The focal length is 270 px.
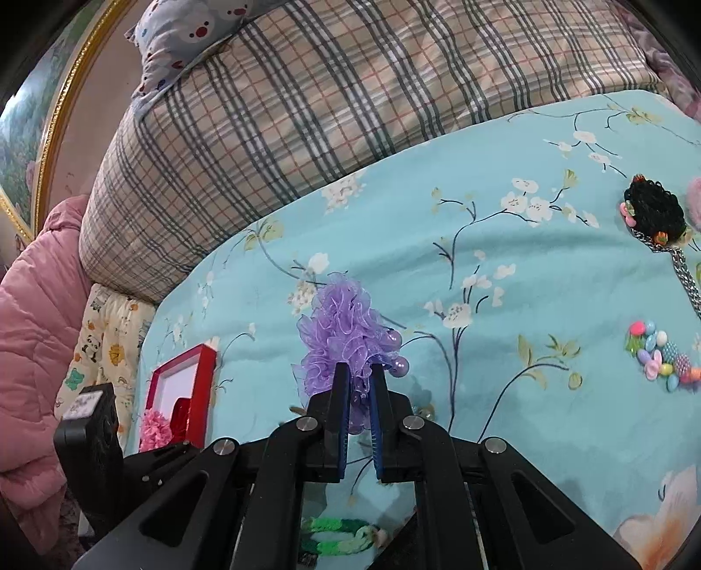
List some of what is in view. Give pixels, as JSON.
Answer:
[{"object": "purple hair tie", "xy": [344, 338]}]

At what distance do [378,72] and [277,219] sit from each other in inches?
10.25

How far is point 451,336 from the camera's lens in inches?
7.49

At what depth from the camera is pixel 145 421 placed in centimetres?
31.2

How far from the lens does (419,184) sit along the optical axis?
274mm

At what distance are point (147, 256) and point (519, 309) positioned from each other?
65.0 centimetres

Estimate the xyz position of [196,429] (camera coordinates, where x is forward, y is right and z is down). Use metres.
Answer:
(0.275, -0.205, 0.167)

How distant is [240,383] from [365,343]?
0.829ft

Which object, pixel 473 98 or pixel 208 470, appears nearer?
pixel 208 470

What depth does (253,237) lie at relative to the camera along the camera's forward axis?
384mm

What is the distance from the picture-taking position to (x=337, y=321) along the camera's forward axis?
126 millimetres

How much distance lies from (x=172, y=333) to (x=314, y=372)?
1.592ft

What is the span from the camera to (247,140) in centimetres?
31.6

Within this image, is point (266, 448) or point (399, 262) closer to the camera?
point (266, 448)

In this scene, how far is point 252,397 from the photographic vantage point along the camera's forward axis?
0.28m

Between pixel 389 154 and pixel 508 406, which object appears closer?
pixel 508 406

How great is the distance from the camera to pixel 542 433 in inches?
4.47

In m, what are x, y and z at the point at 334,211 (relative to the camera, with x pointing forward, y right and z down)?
(0.329, -0.027, -0.113)
